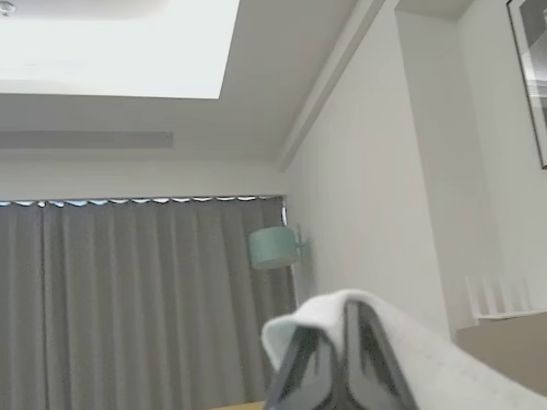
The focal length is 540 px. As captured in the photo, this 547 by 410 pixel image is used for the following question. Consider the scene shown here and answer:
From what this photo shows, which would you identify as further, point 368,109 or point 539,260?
point 368,109

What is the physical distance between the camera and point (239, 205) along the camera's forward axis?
3.780m

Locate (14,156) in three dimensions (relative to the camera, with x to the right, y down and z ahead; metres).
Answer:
(-1.588, -0.286, 3.535)

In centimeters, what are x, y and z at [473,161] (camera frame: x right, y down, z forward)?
(74.5, -16.6, 196.6)

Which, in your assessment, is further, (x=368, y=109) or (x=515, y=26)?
(x=368, y=109)

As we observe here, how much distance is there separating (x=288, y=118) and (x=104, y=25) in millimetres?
1136

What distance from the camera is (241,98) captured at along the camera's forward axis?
3115 millimetres

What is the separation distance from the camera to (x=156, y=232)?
358.6 cm

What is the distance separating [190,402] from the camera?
127.70 inches

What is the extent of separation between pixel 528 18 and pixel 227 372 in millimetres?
2584

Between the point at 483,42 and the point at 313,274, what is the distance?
1687 mm

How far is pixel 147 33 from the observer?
108.33 inches

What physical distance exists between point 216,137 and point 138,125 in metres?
0.469

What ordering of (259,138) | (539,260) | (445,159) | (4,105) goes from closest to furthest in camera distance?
1. (539,260)
2. (445,159)
3. (4,105)
4. (259,138)

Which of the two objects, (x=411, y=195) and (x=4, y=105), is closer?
(x=411, y=195)

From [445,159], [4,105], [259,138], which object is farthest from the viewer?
[259,138]

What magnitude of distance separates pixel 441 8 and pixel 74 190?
8.078 ft

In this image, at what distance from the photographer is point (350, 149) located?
8.514 ft

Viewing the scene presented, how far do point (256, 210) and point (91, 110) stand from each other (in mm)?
1224

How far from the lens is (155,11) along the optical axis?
103.25 inches

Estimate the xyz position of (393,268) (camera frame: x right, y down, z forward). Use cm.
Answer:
(49.1, 25.8, 215.1)

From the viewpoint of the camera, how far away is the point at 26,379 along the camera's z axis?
312.3 cm

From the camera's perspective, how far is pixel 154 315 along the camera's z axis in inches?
133.40
